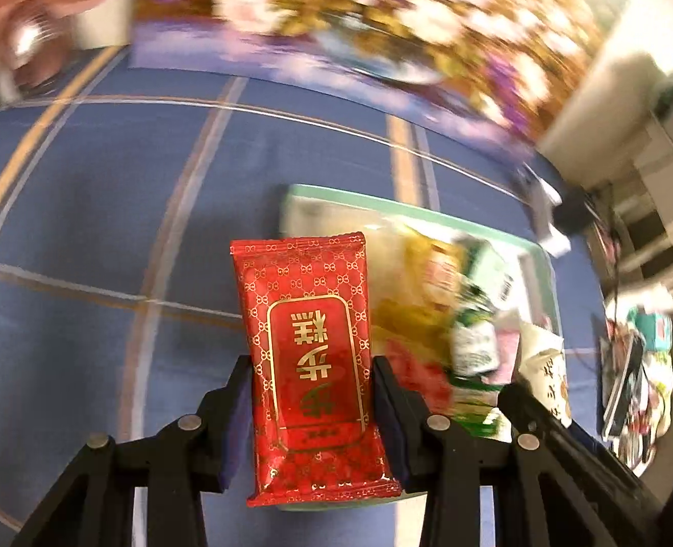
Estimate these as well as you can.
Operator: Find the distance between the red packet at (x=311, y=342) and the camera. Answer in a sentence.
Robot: That's 11.6 cm.
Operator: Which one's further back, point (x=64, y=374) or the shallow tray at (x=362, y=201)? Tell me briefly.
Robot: Looks like the shallow tray at (x=362, y=201).
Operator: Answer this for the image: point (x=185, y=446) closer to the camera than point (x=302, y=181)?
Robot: Yes
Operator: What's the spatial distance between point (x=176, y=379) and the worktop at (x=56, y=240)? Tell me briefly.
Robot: Approximately 16.1 cm.
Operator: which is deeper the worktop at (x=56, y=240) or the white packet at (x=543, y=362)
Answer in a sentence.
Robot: The worktop is deeper.
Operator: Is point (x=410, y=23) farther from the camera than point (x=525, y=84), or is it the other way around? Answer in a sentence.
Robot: Point (x=525, y=84) lies farther out.
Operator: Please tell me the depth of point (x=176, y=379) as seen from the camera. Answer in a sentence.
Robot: Its depth is about 18.1 cm.
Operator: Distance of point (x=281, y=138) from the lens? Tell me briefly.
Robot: 29.2 cm.
